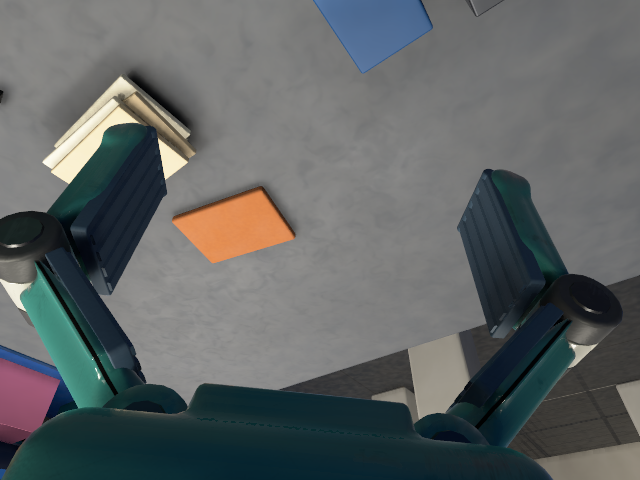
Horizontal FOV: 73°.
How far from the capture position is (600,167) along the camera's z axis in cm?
52.9

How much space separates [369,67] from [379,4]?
0.041 meters

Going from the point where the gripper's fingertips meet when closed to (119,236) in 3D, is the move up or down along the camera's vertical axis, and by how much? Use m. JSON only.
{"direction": "down", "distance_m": 0.018}

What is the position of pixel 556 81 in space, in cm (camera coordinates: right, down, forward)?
(24.5, -16.4, 44.6)

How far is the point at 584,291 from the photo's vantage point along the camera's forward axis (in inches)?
3.74

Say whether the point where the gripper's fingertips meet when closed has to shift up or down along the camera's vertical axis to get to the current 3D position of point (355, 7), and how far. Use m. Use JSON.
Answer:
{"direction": "up", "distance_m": 0.127}

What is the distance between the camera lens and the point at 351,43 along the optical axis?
0.945ft

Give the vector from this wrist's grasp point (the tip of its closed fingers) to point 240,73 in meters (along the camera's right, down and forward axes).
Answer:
(-0.080, -0.150, 0.303)

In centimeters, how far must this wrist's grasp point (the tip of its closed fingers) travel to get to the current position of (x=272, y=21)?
32.7

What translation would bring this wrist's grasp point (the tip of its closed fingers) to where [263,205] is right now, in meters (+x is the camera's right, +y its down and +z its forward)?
(-0.073, -0.025, 0.422)

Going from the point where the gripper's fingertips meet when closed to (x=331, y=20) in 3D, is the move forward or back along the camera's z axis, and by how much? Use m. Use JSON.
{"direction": "forward", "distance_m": 0.142}

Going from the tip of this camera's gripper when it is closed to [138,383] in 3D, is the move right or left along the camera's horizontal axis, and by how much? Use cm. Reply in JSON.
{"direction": "left", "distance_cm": 3.3}

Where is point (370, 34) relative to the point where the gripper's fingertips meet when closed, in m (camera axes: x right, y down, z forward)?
(0.034, -0.116, 0.149)

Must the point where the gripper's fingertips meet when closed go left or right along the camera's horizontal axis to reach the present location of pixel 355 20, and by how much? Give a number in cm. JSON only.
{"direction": "right", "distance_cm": 2.3}

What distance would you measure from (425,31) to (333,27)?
6.0cm

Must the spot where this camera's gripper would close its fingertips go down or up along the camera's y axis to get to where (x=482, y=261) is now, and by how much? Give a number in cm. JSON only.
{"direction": "down", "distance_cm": 2.5}

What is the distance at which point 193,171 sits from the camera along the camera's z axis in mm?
531

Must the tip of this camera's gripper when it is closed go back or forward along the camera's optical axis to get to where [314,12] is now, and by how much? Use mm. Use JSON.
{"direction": "forward", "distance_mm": 261}

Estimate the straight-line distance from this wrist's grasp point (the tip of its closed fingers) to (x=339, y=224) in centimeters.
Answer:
46.6
